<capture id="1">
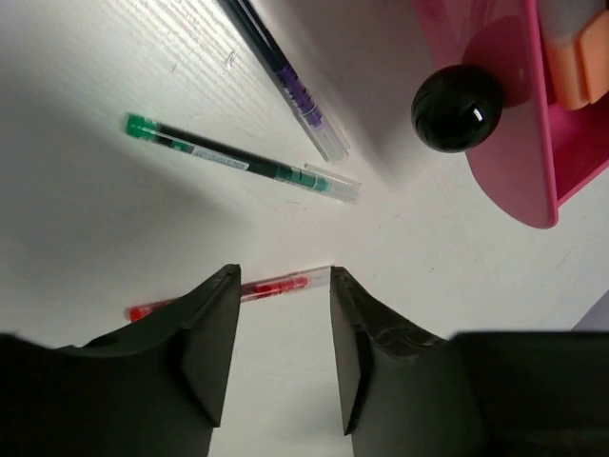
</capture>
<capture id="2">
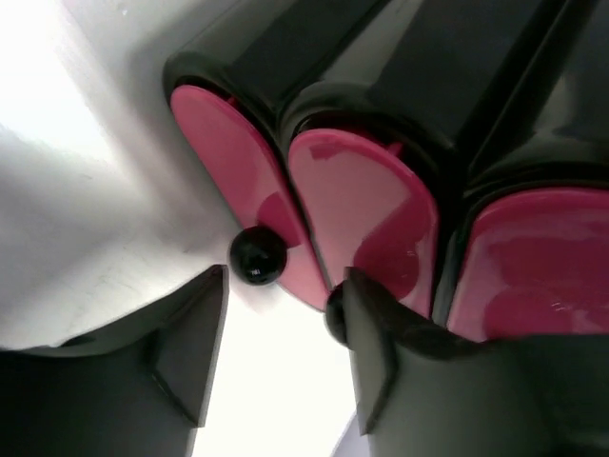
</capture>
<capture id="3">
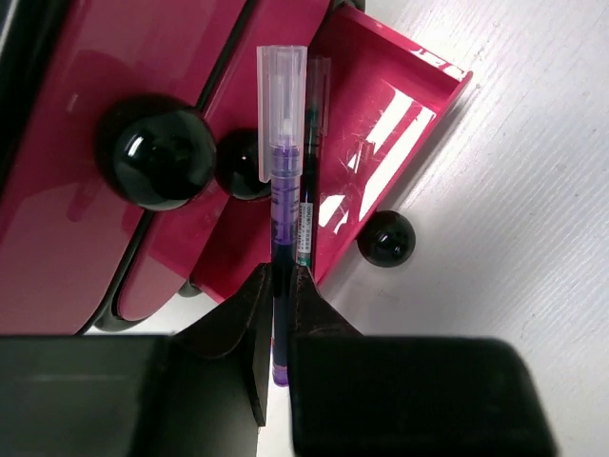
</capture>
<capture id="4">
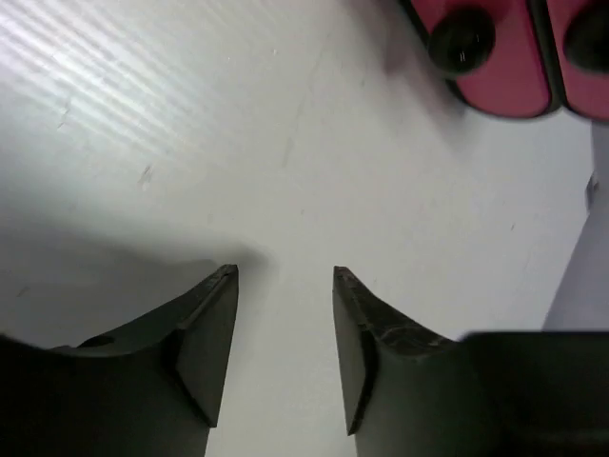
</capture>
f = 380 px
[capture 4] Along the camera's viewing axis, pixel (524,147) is thirty-eight centimetres out.
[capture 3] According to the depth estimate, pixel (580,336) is twenty-one centimetres from the camera.
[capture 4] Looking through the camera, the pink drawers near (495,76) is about twenty-one centimetres away.
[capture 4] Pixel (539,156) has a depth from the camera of forty-one centimetres.
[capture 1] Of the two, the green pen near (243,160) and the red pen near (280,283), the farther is the red pen.
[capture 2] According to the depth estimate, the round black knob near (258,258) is eighteen centimetres from the camera.
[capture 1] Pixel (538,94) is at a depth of twelve centimetres.
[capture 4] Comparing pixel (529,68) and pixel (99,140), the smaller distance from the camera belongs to pixel (99,140).
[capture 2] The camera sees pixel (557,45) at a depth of ten centimetres.
